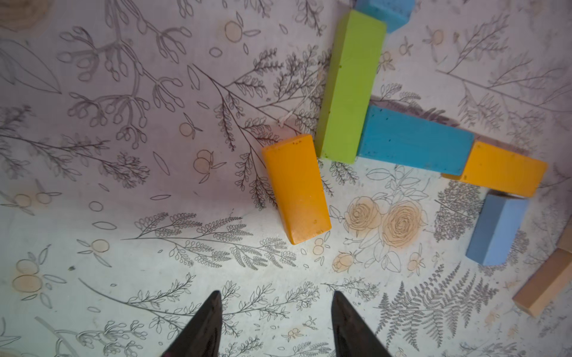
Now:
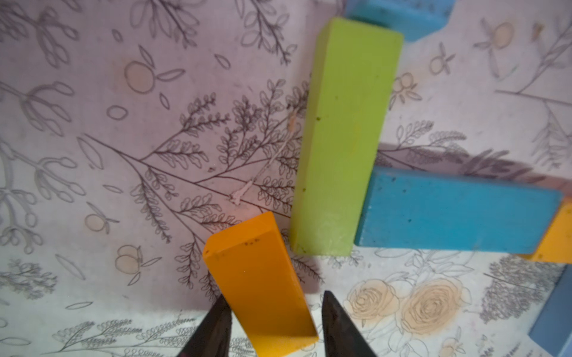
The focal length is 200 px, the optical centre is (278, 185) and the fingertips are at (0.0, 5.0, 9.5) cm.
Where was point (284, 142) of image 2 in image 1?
[314, 87]
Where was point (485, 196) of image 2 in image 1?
[431, 130]
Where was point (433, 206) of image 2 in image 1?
[402, 133]
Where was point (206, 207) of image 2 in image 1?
[261, 126]
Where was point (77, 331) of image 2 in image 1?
[154, 220]
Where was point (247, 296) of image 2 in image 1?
[291, 182]
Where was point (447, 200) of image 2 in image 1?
[410, 130]
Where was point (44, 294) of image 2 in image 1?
[137, 184]
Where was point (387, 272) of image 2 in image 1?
[373, 192]
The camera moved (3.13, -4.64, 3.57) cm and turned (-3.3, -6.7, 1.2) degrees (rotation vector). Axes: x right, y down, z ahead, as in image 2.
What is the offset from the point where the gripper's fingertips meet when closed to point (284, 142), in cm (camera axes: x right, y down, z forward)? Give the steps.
In image 1: (314, 87)
Lens distortion: small, but non-square pixels can throw off triangulation
Depth ~ 7.5 cm
Right of the camera = (x - centre x) * depth / focal length = (284 - 278) * 7.5 / 200 = 0.2 cm
Down from the camera = (y - centre y) * depth / focal length = (142 - 185) * 7.5 / 200 = -1.6 cm
From the fingertips = (right, down, depth) - fingertips = (0.2, -1.6, 7.5) - (0.0, 5.0, 9.5) = (0.2, -6.6, -2.0) cm
Would closing now pinch that exact spot? no
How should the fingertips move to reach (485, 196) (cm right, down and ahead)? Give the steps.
In image 1: (431, 130)
Lens distortion: small
With the camera's turn undone = (431, 130) rotated by (3.3, 6.7, -1.2) degrees = (474, 107)
Parallax in y = 107 - 196 = -89 px
Pixels from centre = 107 - 185 = -78 px
Depth = (focal length * move down - pixels from centre * move ahead) / parallax = (200 * (-4.64) - (-78) * 3.57) / (-89) = (-928 - (-278.46)) / (-89) = -649.54 / (-89) = 7.3 cm
Right of the camera = (x - centre x) * depth / focal length = (485 - 278) * 7.3 / 200 = 7.6 cm
Down from the camera = (y - centre y) * depth / focal length = (196 - 185) * 7.3 / 200 = 0.4 cm
From the fingertips = (right, down, depth) - fingertips = (7.6, 0.4, 7.3) - (0.0, 5.0, 9.5) = (7.6, -4.6, -2.2) cm
Would closing now pinch that exact spot? no
